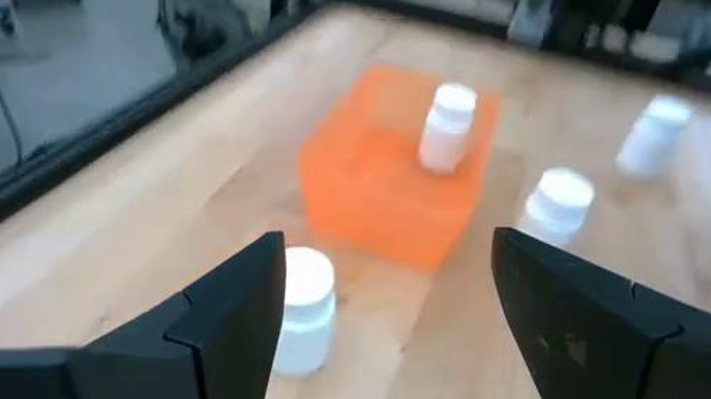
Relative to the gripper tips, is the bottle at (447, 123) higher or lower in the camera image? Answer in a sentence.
In the camera image, the bottle at (447, 123) appears higher than the gripper tips.
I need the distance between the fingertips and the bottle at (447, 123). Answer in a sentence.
The gap is 28.6 cm.
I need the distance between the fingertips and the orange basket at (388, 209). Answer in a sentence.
The gap is 19.9 cm.
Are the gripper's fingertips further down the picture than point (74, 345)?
No.
